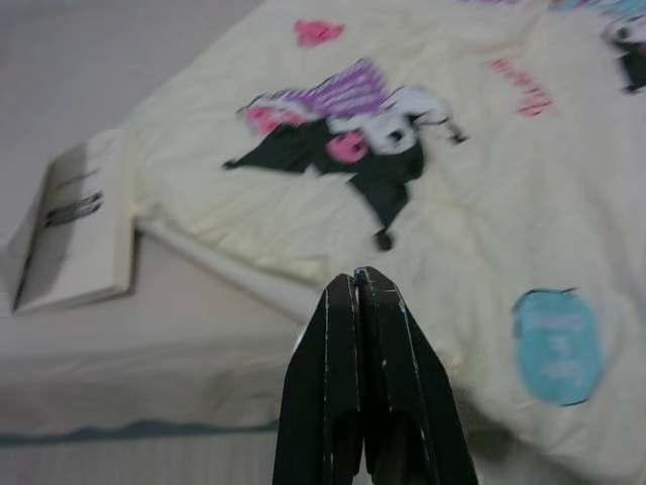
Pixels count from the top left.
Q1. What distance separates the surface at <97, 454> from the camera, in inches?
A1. 32.9 in.

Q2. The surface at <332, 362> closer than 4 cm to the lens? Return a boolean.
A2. False

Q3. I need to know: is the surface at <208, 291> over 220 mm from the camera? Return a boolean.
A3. True

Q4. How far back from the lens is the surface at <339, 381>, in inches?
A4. 2.8 in.

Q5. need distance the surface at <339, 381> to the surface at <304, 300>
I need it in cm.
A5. 31.0 cm.

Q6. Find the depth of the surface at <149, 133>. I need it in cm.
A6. 47.3 cm.

